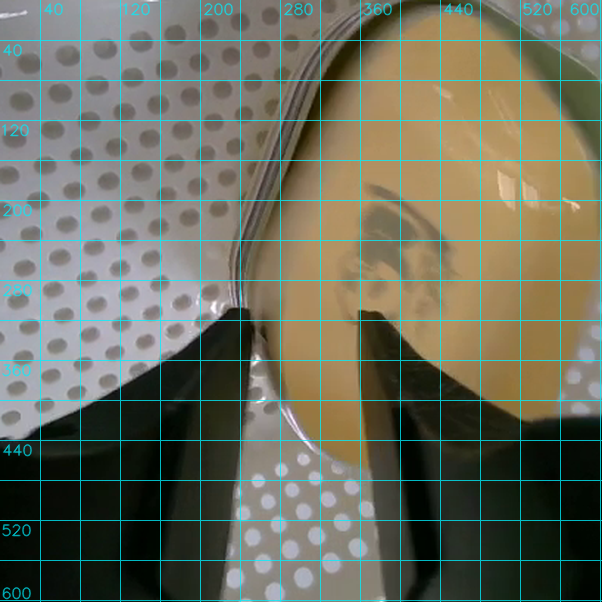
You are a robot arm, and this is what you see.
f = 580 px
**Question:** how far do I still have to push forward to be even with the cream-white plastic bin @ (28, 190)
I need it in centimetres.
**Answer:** 5.6 centimetres

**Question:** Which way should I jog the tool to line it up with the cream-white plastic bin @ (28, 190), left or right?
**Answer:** left

